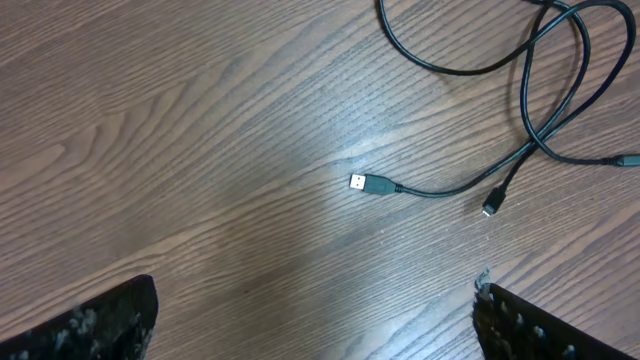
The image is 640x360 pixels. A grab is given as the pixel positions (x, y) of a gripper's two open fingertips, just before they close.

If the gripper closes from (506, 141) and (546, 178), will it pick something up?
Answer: No

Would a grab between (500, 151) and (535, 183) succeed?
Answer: No

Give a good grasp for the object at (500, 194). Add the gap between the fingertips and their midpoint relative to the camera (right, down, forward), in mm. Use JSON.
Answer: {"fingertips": [[473, 183], [508, 215]], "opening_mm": 44, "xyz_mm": [156, 17, 297]}

